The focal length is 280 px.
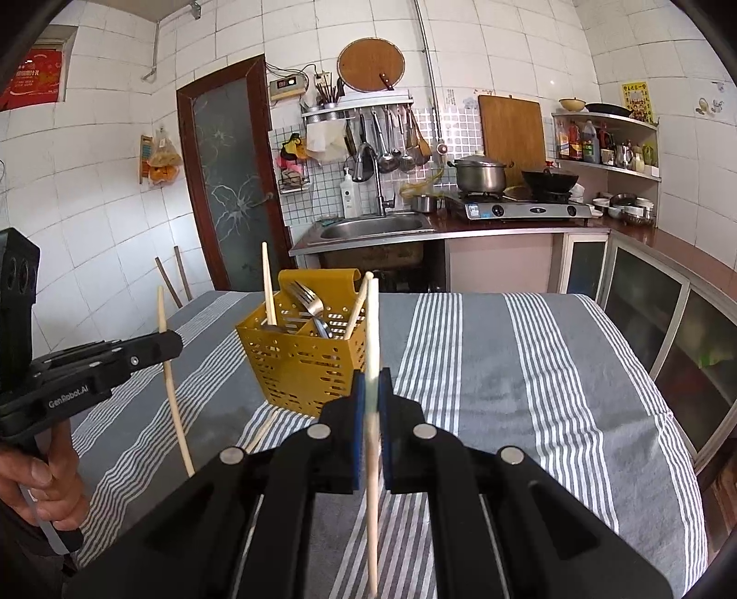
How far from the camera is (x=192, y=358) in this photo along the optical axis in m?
0.465

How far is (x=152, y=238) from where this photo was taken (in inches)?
54.59

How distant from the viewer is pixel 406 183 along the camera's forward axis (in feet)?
4.721

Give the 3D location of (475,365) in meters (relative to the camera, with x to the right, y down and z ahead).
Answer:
(0.151, 0.089, 0.378)

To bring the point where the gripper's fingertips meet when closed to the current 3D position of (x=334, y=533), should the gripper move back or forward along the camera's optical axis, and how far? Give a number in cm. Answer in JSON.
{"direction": "forward", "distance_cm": 6.6}

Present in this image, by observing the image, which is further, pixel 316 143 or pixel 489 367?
pixel 316 143

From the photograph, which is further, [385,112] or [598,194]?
[598,194]

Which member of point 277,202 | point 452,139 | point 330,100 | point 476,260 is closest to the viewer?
point 476,260

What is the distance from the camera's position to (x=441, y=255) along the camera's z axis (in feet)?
3.721

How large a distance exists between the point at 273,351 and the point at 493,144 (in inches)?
64.15

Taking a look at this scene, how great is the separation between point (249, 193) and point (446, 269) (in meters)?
1.227

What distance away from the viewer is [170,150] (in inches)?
49.47

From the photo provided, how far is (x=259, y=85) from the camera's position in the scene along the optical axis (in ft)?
3.899

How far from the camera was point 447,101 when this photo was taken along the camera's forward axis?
1248 mm

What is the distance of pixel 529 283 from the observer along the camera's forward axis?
1201mm

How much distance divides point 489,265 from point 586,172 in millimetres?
1219

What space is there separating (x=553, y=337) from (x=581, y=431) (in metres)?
0.194

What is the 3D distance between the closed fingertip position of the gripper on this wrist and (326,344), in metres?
0.144

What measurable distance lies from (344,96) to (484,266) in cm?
113.7

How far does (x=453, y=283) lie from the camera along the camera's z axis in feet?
3.807

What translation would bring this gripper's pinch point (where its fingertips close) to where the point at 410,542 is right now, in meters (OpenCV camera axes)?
(0.035, 0.174, 0.052)

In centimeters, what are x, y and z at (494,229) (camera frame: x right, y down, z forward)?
(49.0, -28.7, 101.2)

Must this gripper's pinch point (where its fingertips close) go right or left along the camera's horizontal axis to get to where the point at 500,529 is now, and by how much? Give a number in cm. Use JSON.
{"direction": "right", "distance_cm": 3.2}

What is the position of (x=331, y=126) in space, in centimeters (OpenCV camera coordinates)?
(-18.8, -88.8, 121.8)

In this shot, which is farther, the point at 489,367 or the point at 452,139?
the point at 452,139

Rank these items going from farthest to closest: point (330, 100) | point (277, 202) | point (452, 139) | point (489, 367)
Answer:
1. point (277, 202)
2. point (452, 139)
3. point (330, 100)
4. point (489, 367)
